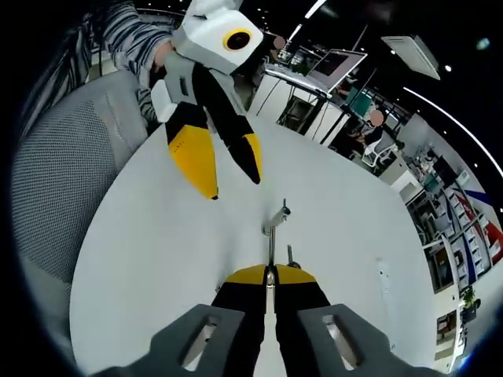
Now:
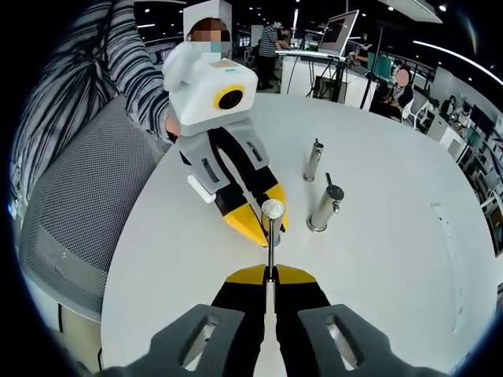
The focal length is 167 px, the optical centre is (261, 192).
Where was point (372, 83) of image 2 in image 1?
[345, 116]
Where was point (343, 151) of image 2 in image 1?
[302, 201]
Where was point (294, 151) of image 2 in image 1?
[256, 196]
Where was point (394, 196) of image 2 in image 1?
[342, 253]
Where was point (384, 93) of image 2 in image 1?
[353, 125]
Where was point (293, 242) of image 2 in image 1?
hidden
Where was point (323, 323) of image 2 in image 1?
on the gripper
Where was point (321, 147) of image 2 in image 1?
[288, 212]
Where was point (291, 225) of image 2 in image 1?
hidden
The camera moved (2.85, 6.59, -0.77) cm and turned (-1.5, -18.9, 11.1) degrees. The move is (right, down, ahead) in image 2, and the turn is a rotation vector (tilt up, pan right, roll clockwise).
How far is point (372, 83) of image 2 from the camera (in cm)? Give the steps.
Match in image 1: (345, 116)
Lens distortion: too large to triangulate
Depth by eye ≈ 132.1 cm
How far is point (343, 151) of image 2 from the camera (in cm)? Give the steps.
Match in image 1: (302, 201)
Lens distortion: too large to triangulate
Depth by eye ≈ 30.5 cm
